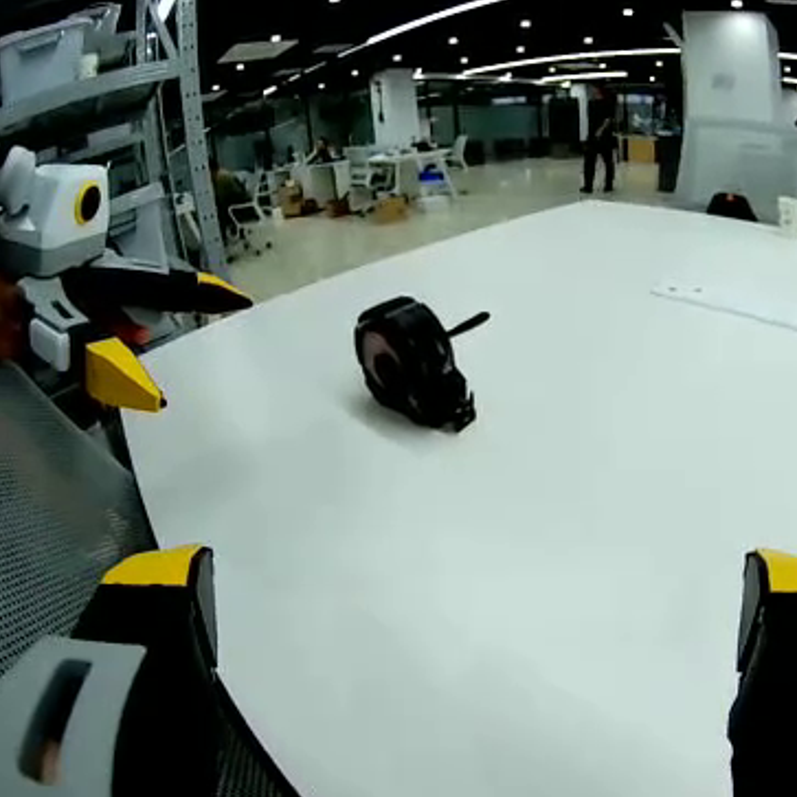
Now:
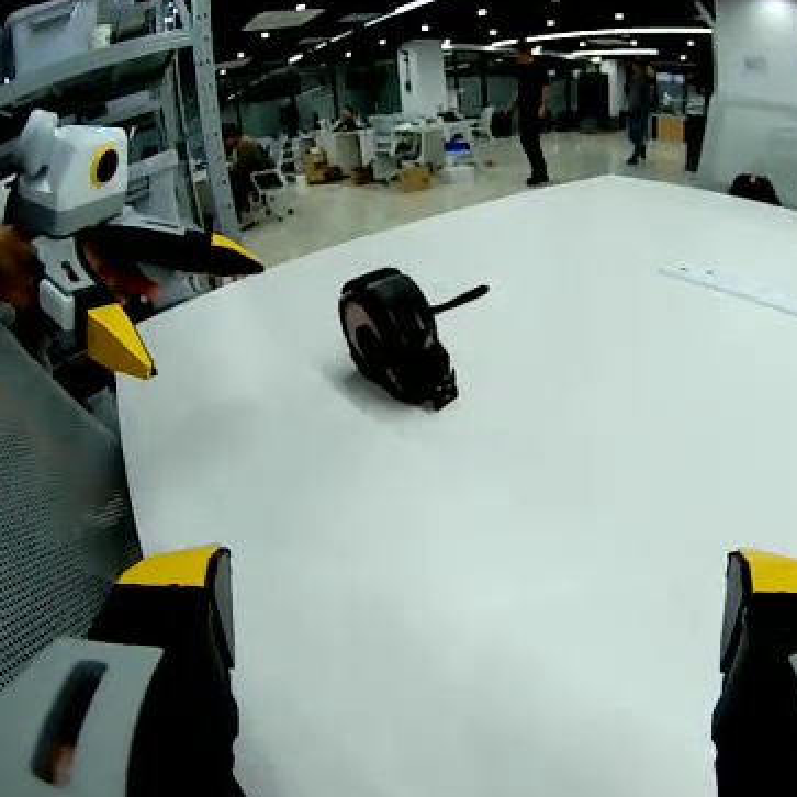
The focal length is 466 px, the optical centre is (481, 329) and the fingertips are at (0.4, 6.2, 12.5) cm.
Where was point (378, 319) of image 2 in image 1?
[398, 346]
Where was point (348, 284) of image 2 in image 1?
[364, 313]
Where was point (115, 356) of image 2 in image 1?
[119, 390]
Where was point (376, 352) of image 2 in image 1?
[396, 378]
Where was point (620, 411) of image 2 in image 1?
[629, 424]
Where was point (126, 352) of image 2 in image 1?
[131, 384]
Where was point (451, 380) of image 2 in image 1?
[469, 403]
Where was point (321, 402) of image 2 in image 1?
[338, 429]
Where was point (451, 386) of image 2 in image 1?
[469, 408]
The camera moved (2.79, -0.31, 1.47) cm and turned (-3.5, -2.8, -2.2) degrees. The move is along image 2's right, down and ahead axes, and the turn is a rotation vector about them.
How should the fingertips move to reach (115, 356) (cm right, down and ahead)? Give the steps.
Match in image 1: (119, 390)
Lens distortion: too large to triangulate
Depth ≈ 17.9 cm
Right of the camera ≈ -18.3 cm
Down from the camera ≈ 1.4 cm
From the fingertips = (right, down, depth) - fingertips = (-18.3, 1.4, 17.9) - (0.4, 6.2, 12.5) = (-18.7, -4.8, 5.4) cm
Would closing now pinch that exact spot? no
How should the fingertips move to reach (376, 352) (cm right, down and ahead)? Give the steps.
Match in image 1: (396, 378)
Lens distortion: small
With the camera's turn undone = (396, 378) rotated by (3.5, 2.8, 2.2) degrees = (418, 346)
Disparity in x = 418 - 376 = 42 px
Pixels from centre = 418 - 481 = -63 px
Depth = (focal length * move right - pixels from centre * move ahead) / disparity = (466 * 2.79 - (-63) * 1.47) / 42 = (1300.14 - (-92.61)) / 42 = 1392.75 / 42 = 33.2 cm
Right of the camera ≈ -7.6 cm
Down from the camera ≈ 1.7 cm
From the fingertips = (right, down, depth) - fingertips = (-7.6, 1.7, 33.2) - (0.4, 6.2, 12.5) = (-8.0, -4.5, 20.7) cm
Would closing now pinch that exact spot? no
